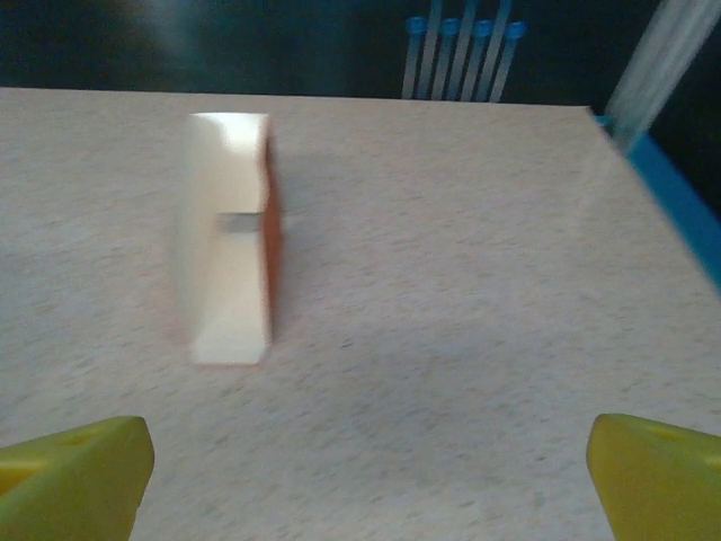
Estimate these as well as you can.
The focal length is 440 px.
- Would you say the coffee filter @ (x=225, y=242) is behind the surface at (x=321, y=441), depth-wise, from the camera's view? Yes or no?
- yes
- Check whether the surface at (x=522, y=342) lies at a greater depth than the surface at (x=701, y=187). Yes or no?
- no
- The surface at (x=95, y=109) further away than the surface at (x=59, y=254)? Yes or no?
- yes
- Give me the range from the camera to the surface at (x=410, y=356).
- 31.2 cm
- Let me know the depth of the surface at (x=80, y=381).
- 28.5 cm
